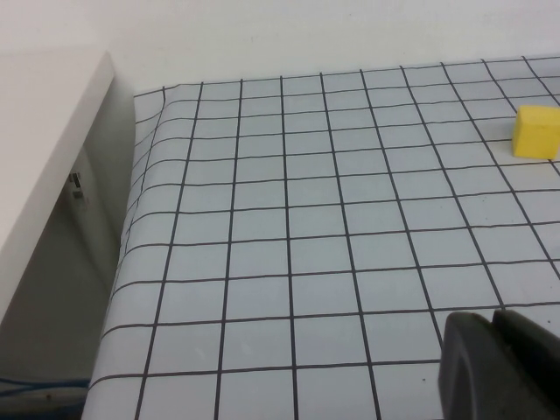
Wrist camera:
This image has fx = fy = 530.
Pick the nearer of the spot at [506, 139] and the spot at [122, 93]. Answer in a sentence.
It's the spot at [506, 139].
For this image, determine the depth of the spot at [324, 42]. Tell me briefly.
0.698 meters or so.
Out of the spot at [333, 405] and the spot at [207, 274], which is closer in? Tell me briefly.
Closer: the spot at [333, 405]
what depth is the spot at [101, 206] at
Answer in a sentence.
Its depth is about 0.818 meters.
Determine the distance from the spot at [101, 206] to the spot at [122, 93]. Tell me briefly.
Somewhere around 0.182 meters.
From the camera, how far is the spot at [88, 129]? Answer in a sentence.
The depth is 0.608 meters.
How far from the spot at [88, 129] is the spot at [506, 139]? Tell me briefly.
Close to 0.462 meters.
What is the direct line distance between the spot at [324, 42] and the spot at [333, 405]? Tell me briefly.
Around 0.494 meters, point to point.
